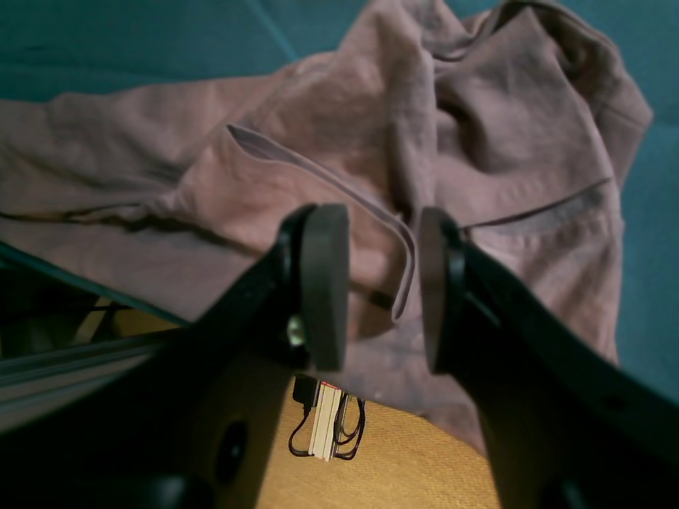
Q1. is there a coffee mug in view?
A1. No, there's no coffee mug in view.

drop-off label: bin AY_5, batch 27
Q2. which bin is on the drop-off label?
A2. The drop-off bin is AY_5.

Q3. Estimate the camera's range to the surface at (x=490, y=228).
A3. Roughly 185 millimetres

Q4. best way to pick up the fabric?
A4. Pinch a raised fold gently

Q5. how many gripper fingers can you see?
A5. Two fingers

